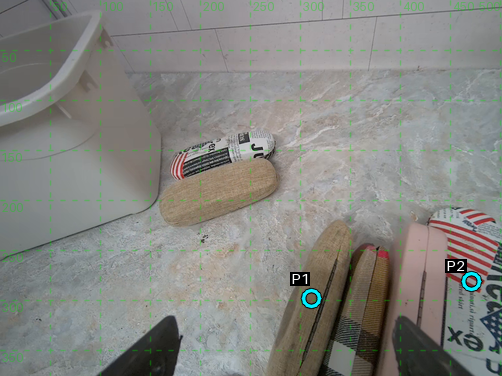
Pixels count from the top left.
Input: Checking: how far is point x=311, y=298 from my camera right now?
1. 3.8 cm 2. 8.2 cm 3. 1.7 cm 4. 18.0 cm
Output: 4.
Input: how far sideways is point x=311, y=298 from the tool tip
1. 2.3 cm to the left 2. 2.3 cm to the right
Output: 2.
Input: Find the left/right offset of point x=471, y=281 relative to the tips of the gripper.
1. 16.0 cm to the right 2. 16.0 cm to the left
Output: 1.
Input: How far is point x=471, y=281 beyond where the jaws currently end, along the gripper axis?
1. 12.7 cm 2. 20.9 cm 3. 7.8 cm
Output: 3.
